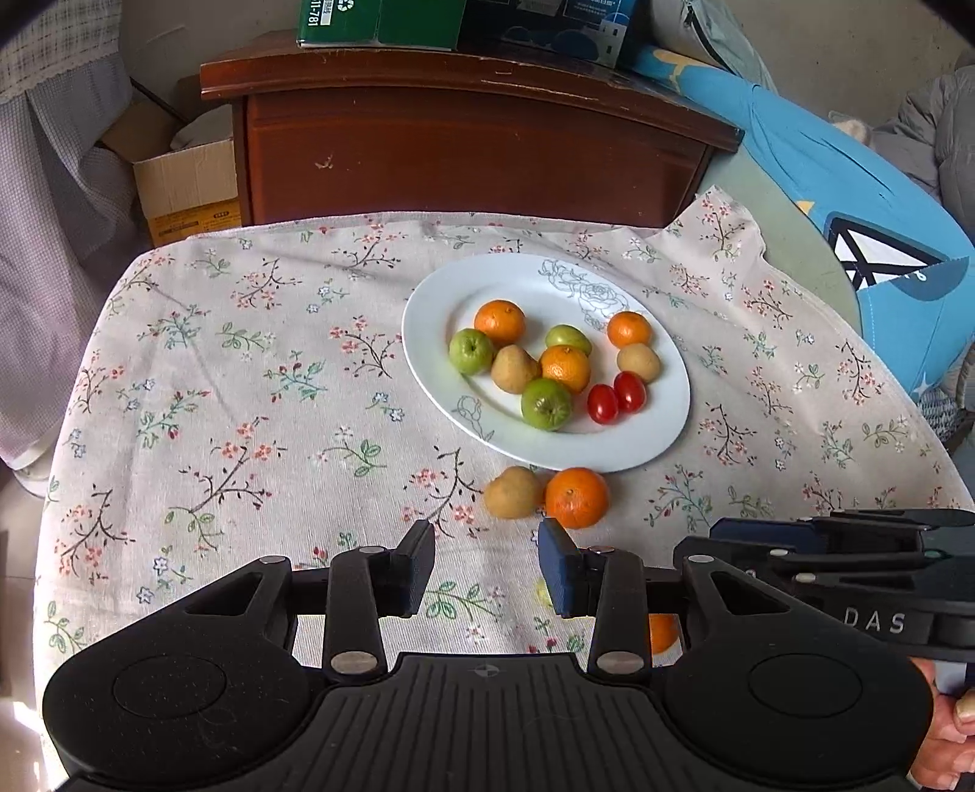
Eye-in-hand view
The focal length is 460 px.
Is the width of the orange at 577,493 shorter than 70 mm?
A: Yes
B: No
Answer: A
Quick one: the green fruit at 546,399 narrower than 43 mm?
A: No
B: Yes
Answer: B
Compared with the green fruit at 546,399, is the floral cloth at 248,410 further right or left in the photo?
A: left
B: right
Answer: A
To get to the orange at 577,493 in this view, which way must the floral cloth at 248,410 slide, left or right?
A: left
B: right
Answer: B
